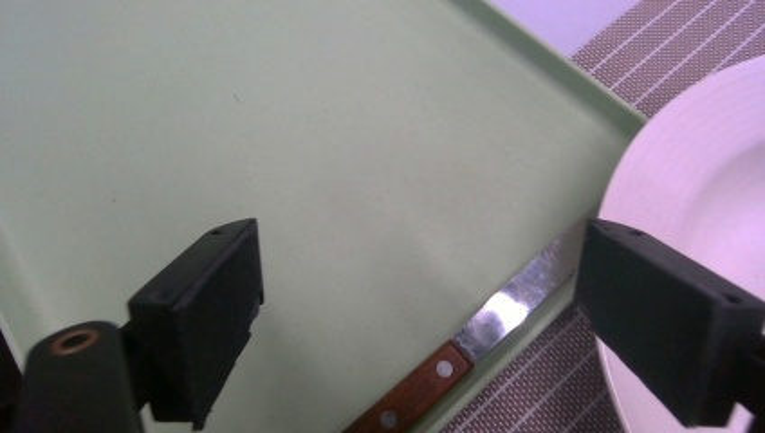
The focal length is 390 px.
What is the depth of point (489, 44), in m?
0.204
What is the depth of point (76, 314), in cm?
17.5
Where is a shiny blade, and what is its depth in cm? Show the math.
Pixel: (549, 271)
Edge pixels: (517, 275), (541, 302)
Size in the image = √((541 - 517)² + (302 - 275)²) = 36 px
True size ≈ 1.4 cm
Distance from the camera = focal length × true size / size in the image = 390 × 1.4 / 36 = 15.2 cm
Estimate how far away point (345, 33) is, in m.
0.214
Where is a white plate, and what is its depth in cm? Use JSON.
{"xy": [686, 188], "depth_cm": 14.3}
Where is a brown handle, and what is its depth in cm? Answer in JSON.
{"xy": [397, 410], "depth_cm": 14.5}
